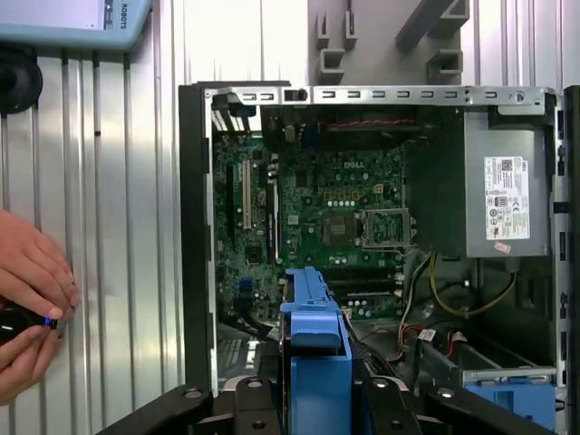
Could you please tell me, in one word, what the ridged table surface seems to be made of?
Metal
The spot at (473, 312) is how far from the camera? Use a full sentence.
The z-distance from the camera to the spot at (473, 312) is 17 inches.
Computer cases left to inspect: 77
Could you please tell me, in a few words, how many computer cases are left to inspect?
77 computer cases
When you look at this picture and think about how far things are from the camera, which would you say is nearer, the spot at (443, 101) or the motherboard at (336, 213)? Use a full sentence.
In the depth comparison of the spot at (443, 101) and the motherboard at (336, 213), the closer one is the spot at (443, 101).
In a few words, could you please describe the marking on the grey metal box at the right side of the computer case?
White label with printed black text
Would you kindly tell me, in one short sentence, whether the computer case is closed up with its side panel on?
No, the computer case is open.
